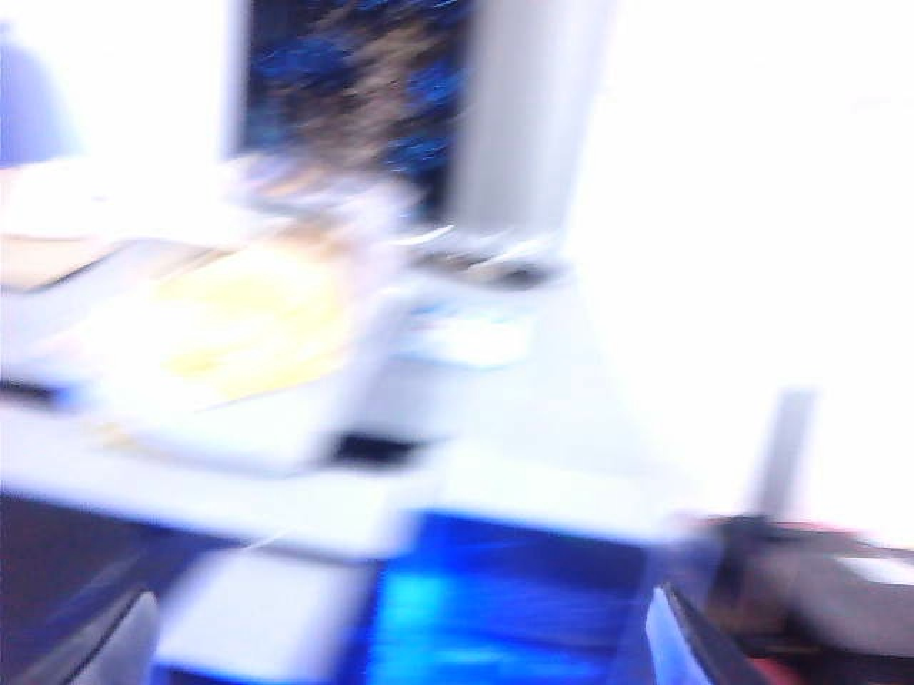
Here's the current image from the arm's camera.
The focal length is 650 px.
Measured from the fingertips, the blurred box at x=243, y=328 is 0.108 meters away.
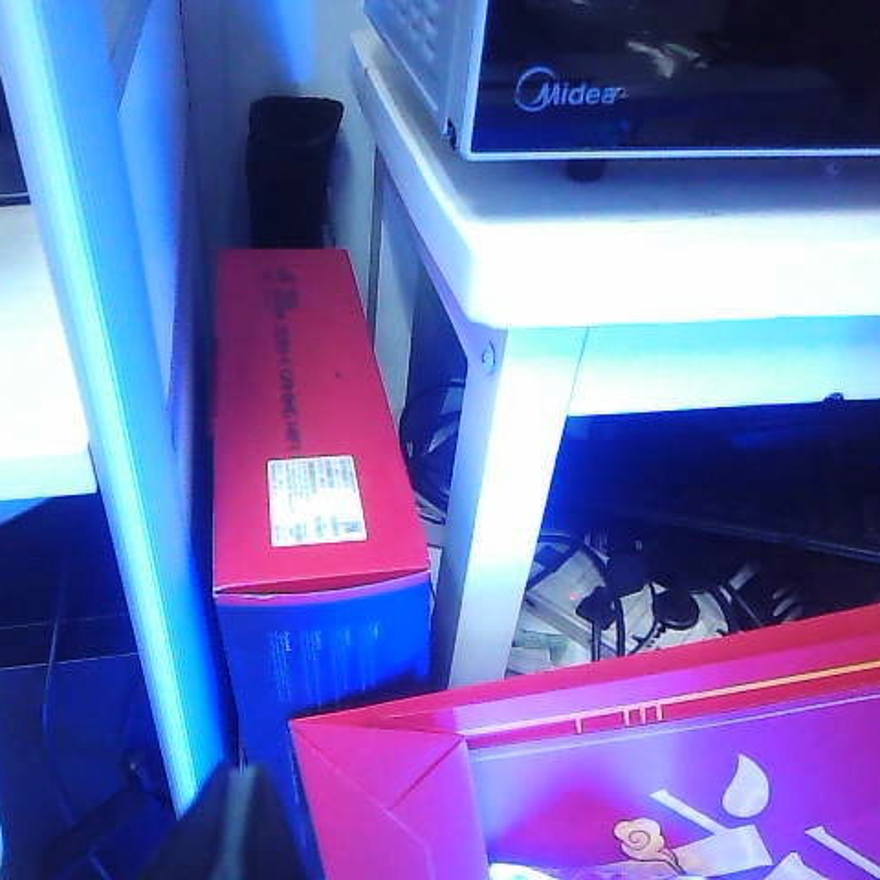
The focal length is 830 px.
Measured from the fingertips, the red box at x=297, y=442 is 0.392 meters away.
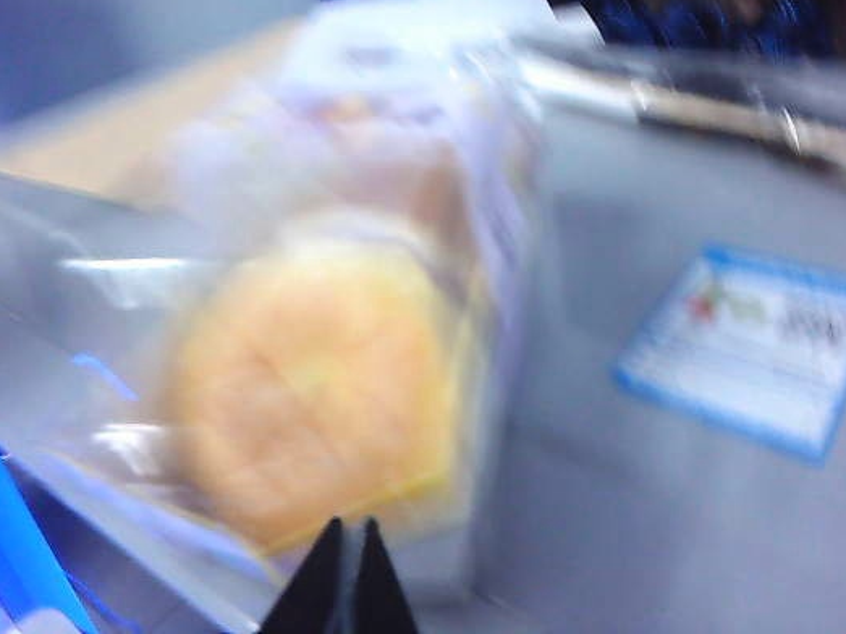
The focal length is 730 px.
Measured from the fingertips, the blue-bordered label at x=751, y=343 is 0.122 meters away.
